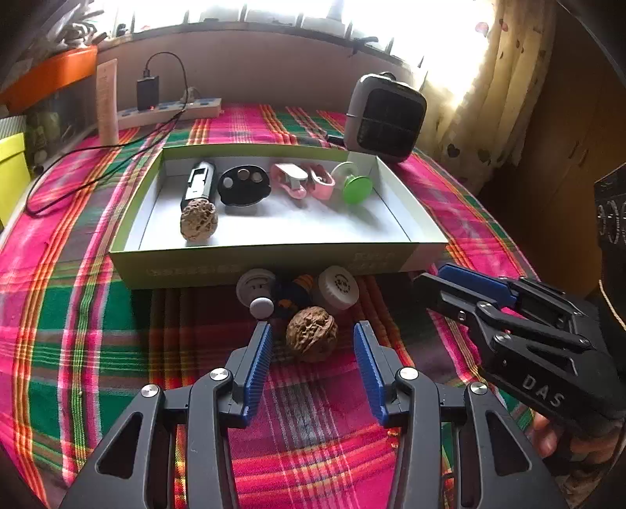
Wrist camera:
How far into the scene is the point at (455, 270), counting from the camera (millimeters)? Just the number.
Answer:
143
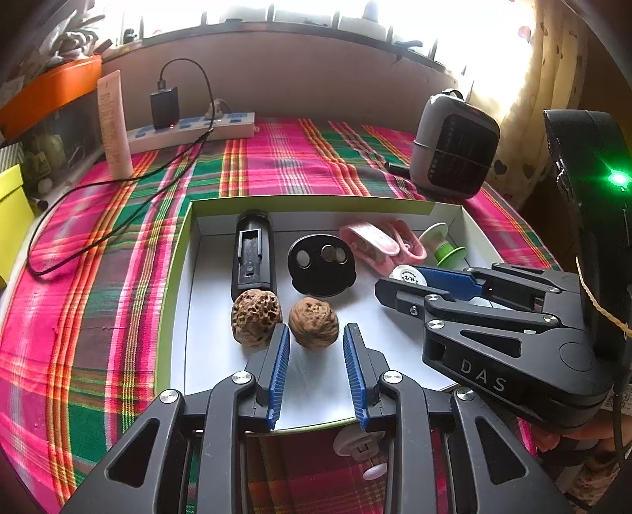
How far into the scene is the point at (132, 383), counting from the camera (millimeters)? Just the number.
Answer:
100
